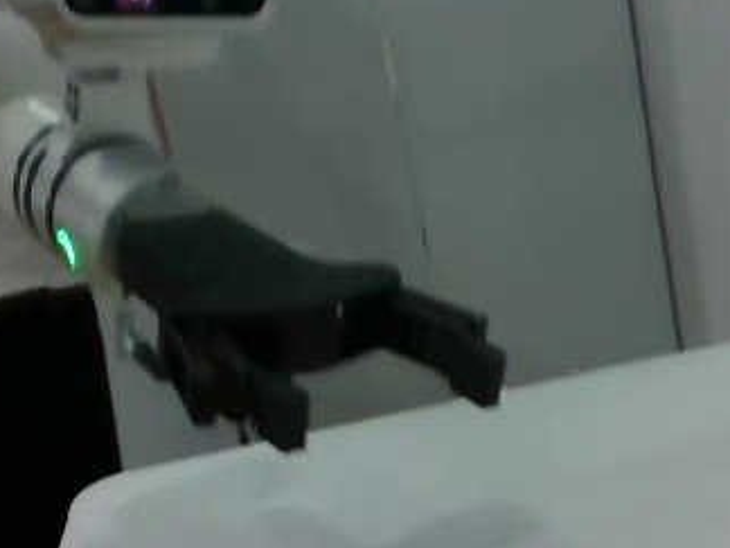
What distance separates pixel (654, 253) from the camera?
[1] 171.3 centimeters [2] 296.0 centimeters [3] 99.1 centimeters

1

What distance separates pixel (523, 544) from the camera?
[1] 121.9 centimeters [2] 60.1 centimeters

2

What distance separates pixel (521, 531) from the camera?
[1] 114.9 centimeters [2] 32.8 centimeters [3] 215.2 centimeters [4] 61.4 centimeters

4

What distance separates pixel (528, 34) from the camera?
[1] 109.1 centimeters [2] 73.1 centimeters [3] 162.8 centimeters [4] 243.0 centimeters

3

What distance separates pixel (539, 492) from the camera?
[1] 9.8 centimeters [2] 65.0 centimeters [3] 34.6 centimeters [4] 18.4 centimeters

2

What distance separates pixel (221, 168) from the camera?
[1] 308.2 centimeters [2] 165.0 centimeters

2

